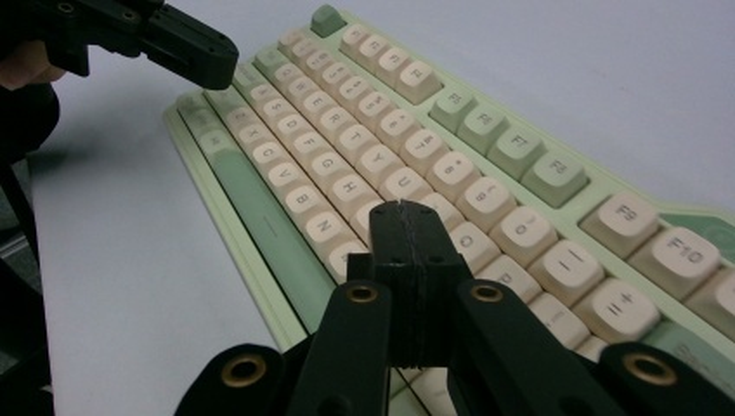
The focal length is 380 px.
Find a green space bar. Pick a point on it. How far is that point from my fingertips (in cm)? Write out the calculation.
Where the fingertips would meet: pixel (396, 229), depth ≈ 11.2 cm
Green space bar: pixel (299, 273), depth ≈ 14.7 cm
Forward = object depth - fingertip depth = 14.7 - 11.2 = 3.5 cm
Right of the fingertips ≈ -3.5 cm
Down from the fingertips ≈ 1.9 cm
Distance = √(forward² + right² + down²) = √(3.5² + (-3.5)² + 1.9²) = 5.3 cm
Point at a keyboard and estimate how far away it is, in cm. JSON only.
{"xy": [344, 127], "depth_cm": 18.7}
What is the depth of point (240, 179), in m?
0.182
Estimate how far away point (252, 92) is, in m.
0.219
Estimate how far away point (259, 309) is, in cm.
15.5
